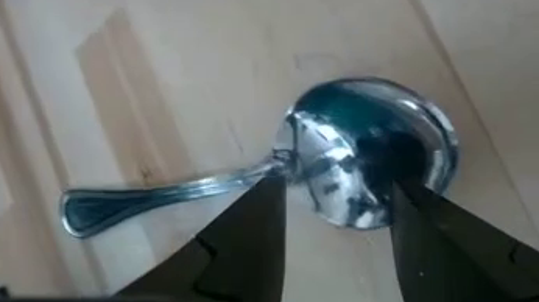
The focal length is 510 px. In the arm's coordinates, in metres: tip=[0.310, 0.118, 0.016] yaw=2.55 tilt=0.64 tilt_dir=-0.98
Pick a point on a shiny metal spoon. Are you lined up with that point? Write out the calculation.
Shiny metal spoon: pixel (366, 137)
Going straight down, the gripper lands at: (375, 179)
Offset right in the picture ≈ -0.003 m
Offset up in the picture ≈ 0.010 m
Picture right, in the arm's axes = (cos(yaw), sin(yaw)) = (cos(2.55), sin(2.55)) = (-0.830, 0.558)
Picture up, in the arm's axes = (-sin(yaw), cos(yaw)) = (-0.558, -0.830)
Move = offset right · picture right + offset up · picture up = -0.003 · (-0.830, 0.558) + 0.010 · (-0.558, -0.830) = (-0.003, -0.010) m
Goal = tip + move = (0.310, 0.118) + (-0.003, -0.010) = (0.307, 0.108) m
Distance to move = √((-0.003)² + (-0.010)²) = 0.010 m
Lined up (within 0.02 m)? 0.010 < 0.02, so yes
